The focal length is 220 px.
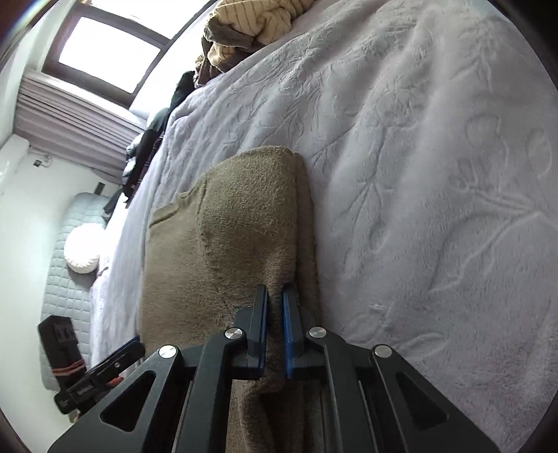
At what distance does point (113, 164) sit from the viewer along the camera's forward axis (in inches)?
65.70

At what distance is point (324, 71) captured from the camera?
0.495 feet

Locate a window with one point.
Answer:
(107,52)

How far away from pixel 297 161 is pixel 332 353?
130mm

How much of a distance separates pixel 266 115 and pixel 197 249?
14.6 cm

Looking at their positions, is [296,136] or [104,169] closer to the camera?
[296,136]

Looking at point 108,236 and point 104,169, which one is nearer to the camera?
point 108,236

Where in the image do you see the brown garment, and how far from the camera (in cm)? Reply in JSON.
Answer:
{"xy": [241, 223], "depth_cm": 13.3}

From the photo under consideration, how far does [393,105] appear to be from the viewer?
9.7 cm

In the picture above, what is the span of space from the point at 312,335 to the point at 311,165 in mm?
118

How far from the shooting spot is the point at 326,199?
0.133m

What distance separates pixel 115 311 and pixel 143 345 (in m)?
0.432

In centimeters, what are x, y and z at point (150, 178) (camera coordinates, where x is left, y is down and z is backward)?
(38.3, -18.3, -56.7)

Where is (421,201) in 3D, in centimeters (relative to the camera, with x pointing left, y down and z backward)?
(-6.8, -1.7, -8.1)

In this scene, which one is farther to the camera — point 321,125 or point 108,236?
point 108,236

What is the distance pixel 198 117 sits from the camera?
370 mm

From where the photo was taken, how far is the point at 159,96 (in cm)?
131.5

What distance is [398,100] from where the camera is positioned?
94 millimetres

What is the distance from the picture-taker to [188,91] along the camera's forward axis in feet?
2.262

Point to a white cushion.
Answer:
[83,247]
